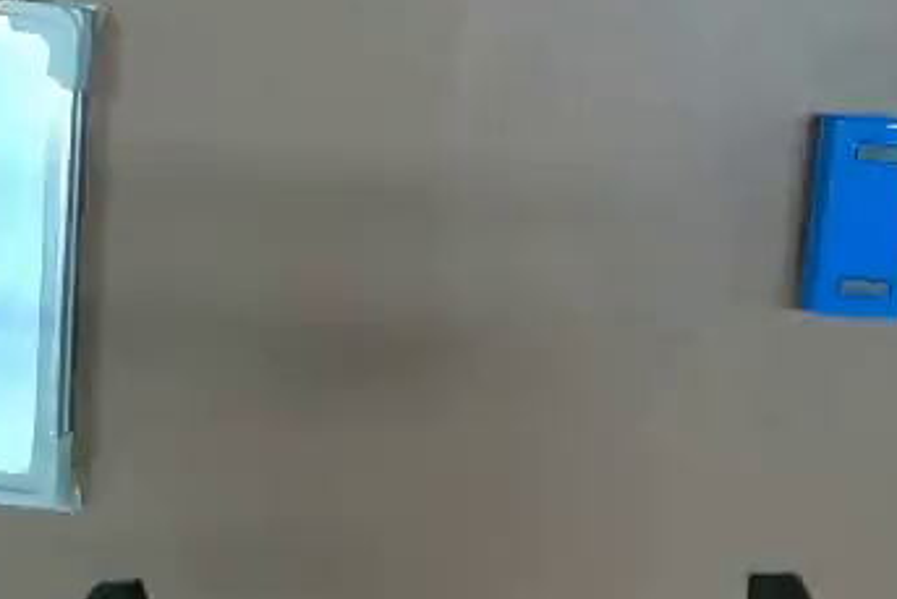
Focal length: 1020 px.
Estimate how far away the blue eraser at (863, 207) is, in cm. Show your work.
Actual size: about 10.6 cm
Edge pixels: (854, 314), (872, 116)
Apparent size = sqrt((872 - 854)^2 + (314 - 116)^2) = 199 px
Distance from the camera = focal length * actual size / apparent size = 1020 * 10.6 / 199 = 54.3 cm
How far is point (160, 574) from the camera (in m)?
0.615
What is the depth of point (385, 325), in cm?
59.0
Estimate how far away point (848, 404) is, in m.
0.585
